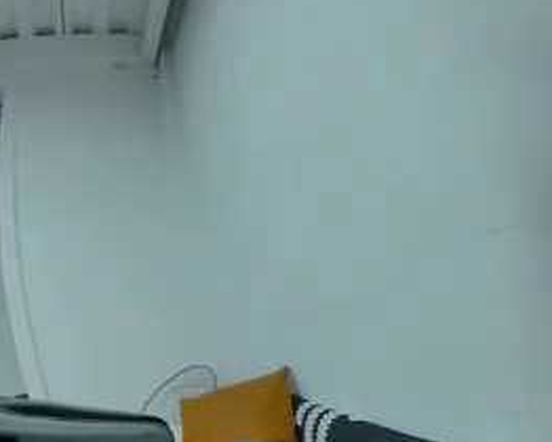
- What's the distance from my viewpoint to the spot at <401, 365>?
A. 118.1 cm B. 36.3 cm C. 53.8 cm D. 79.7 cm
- C.
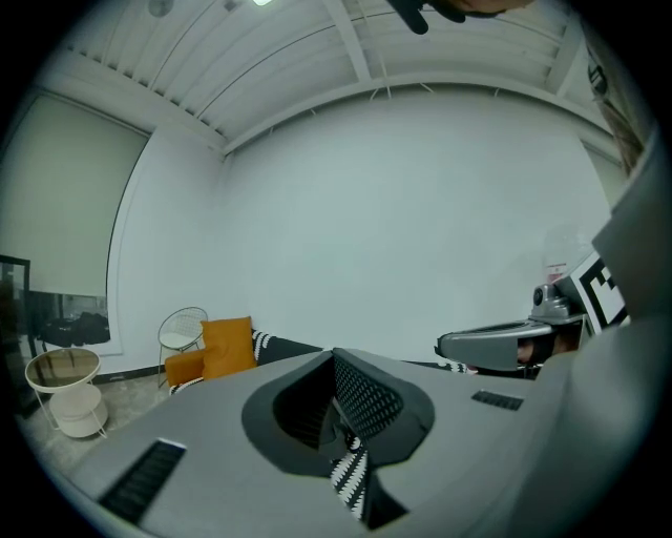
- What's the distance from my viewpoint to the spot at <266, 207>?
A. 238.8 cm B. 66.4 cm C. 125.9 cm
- C.
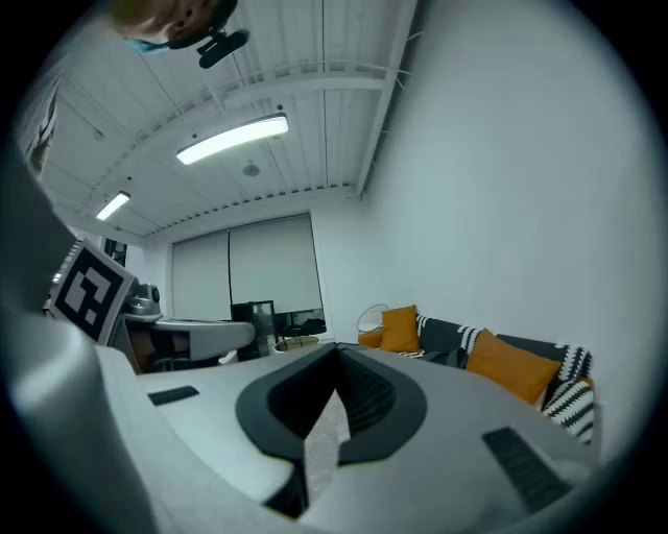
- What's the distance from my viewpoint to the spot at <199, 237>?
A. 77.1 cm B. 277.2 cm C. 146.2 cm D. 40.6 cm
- B.
